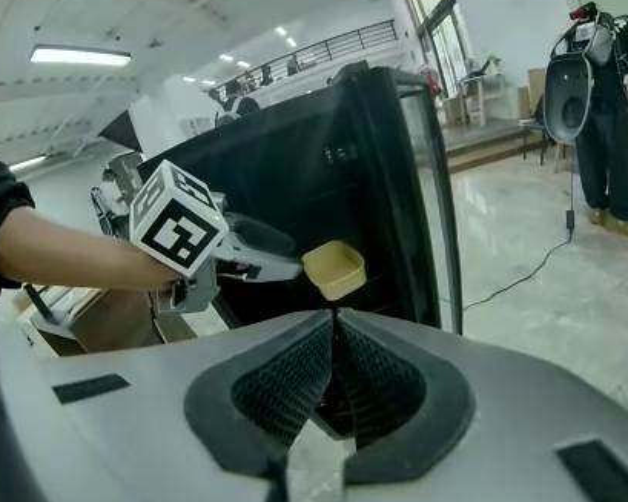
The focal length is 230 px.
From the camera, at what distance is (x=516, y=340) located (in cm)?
79.3

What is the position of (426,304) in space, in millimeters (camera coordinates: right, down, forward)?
(211, 110, 423)

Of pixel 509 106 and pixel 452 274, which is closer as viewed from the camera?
pixel 452 274

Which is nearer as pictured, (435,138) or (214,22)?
(435,138)

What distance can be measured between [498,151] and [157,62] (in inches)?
194.36

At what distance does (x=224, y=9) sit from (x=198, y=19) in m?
0.411

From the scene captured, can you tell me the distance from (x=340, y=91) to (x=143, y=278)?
326 mm

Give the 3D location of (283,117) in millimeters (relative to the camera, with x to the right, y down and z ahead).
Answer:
(-45, -180, 281)

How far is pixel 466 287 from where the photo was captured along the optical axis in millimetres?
1142

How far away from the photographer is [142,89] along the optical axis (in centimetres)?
275.0

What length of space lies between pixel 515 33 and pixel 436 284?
12.848ft

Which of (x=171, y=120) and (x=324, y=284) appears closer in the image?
(x=324, y=284)

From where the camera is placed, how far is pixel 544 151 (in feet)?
5.761

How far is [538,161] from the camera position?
1.762 m

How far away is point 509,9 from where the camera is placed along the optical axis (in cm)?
136.0

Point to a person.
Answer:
[602,112]

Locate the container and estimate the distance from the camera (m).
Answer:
(337, 266), 0.579 m

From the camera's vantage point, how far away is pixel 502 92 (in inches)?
90.31

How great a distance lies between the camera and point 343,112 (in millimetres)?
291
